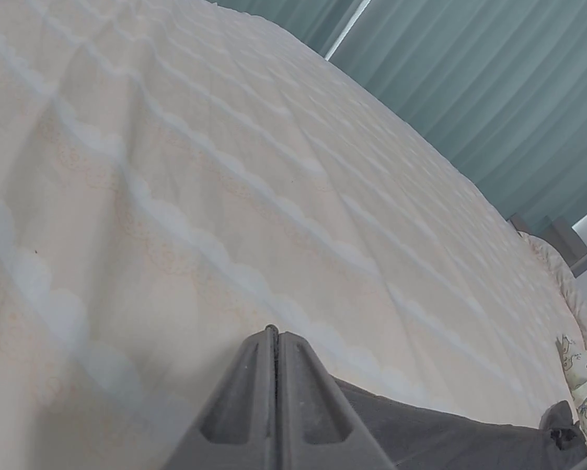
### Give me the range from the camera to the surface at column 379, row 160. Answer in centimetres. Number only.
41.9

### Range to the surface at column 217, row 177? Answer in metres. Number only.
0.183

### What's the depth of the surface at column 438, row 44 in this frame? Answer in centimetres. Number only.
100.8

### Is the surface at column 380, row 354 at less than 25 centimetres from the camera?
yes

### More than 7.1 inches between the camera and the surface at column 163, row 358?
no

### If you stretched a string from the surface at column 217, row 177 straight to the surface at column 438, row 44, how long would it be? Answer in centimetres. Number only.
139.9

